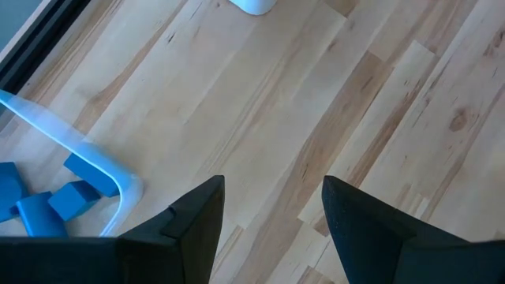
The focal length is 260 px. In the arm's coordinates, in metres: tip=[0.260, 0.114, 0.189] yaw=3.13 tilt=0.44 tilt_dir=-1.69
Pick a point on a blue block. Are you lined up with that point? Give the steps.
Blue block: at (76, 196)
Where the gripper would land: (255, 174)
Offset right in the image ≈ -0.191 m
Offset up in the image ≈ -0.022 m
Image right, in the arm's axes = (cos(yaw), sin(yaw)) = (cos(3.13), sin(3.13)) = (-1.000, 0.012)
Image up, in the arm's axes = (-sin(yaw), cos(yaw)) = (-0.012, -1.000)
Move = offset right × image right + offset up × image up = -0.191 × (-1.000, 0.012) + (-0.022) × (-0.012, -1.000) = (0.191, 0.020) m
New position = tip + move = (0.260, 0.114) + (0.191, 0.020) = (0.451, 0.134) m
Length of the move = √(0.191² + 0.020²) = 0.192 m
Lined up (within 0.02 m)? 0.192 ≥ 0.02, so no
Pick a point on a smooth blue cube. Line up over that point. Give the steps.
Smooth blue cube: at (43, 221)
Where the gripper would land: (255, 174)
Offset right in the image ≈ -0.226 m
Offset up in the image ≈ -0.048 m
Image right, in the arm's axes = (cos(yaw), sin(yaw)) = (cos(3.13), sin(3.13)) = (-1.000, 0.012)
Image up, in the arm's axes = (-sin(yaw), cos(yaw)) = (-0.012, -1.000)
Move = offset right × image right + offset up × image up = -0.226 × (-1.000, 0.012) + (-0.048) × (-0.012, -1.000) = (0.227, 0.045) m
New position = tip + move = (0.260, 0.114) + (0.227, 0.045) = (0.487, 0.159) m
Length of the move = √(0.227² + 0.045²) = 0.231 m
Lined up before moving (within 0.02 m)? 0.231 ≥ 0.02, so no
